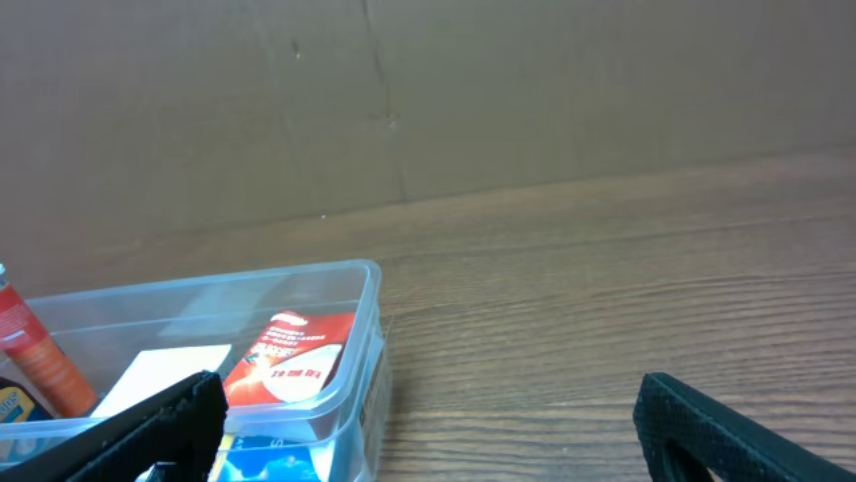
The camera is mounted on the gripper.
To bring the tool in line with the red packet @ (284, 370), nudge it left.
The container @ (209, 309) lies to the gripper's left.
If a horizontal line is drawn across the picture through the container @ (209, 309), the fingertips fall below it.
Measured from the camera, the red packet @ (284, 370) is 0.276 m away.
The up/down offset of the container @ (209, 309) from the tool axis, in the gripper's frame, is 0.123 m down.
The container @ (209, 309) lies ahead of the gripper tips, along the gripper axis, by 0.217 m.
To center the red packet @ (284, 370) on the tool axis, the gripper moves 0.090 m left and 0.119 m down.
